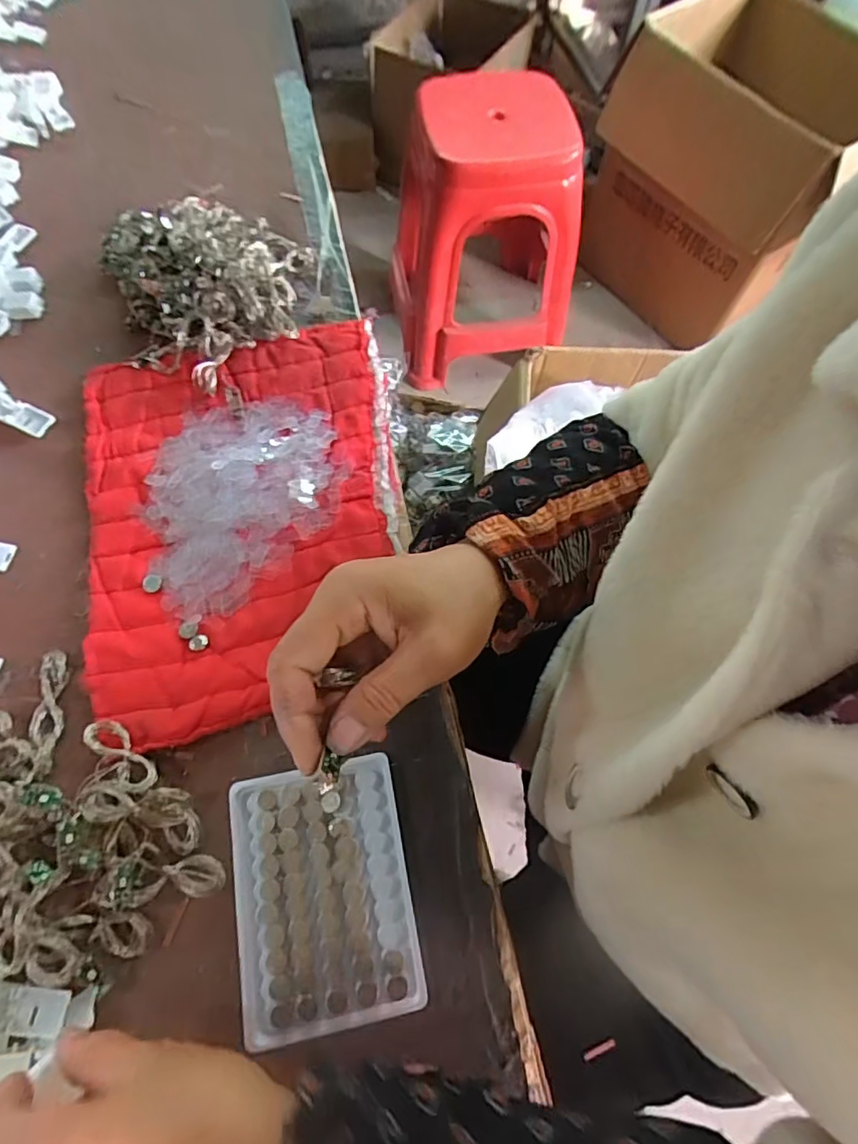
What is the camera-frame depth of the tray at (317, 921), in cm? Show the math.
Edges: (293, 771), (336, 1034)
Physical size across the line of sight ≈ 14.9 cm
Size in the image = √((336 − 293)² + (1034 − 771)²) = 266 px
Focal length ≈ 560 px
Depth = focal length × physical size / size in the image = 560 × 14.9 / 266 = 31.4 cm
